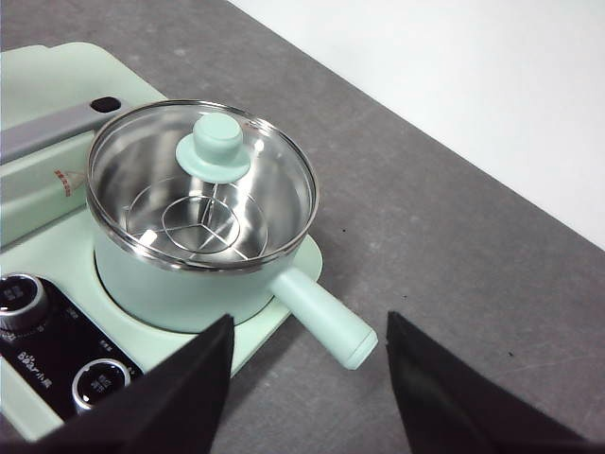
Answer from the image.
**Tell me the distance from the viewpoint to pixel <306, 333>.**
Approximately 409 millimeters.

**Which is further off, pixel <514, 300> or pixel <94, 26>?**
Farther: pixel <94, 26>

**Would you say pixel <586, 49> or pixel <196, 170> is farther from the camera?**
It would be pixel <586, 49>.

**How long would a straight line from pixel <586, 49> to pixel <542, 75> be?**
Just about 57 millimeters.

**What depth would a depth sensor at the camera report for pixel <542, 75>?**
Maybe 568 millimeters.

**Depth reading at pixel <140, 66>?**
It's 586 millimeters away.

